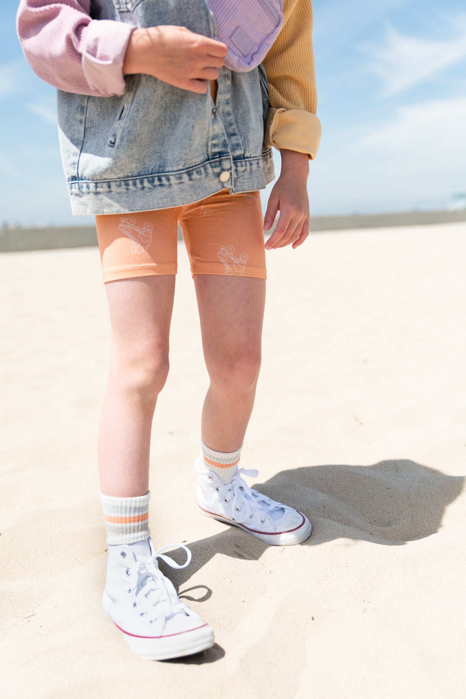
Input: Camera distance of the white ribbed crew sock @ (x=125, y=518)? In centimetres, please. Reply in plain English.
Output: Maybe 95 cm.
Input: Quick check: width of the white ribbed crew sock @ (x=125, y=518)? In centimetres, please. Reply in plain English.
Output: Best guess: 6 cm.
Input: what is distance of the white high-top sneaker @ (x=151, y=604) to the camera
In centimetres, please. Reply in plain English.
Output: I'd say 92 cm.
